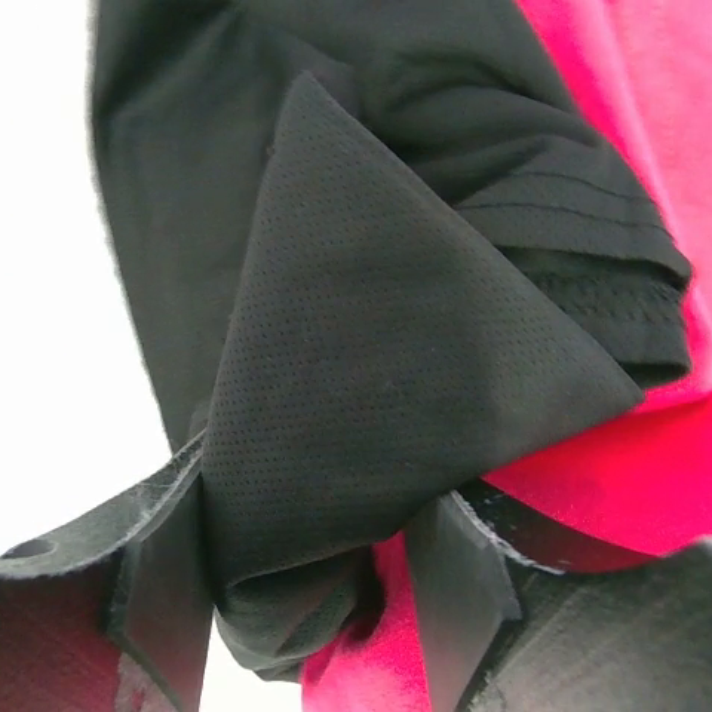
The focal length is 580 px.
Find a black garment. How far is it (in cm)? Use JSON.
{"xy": [402, 278], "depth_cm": 10.5}
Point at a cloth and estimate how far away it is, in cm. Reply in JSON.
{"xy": [699, 463], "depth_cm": 15.3}
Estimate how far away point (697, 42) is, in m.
0.181
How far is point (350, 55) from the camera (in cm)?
14.6
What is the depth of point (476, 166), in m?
0.137
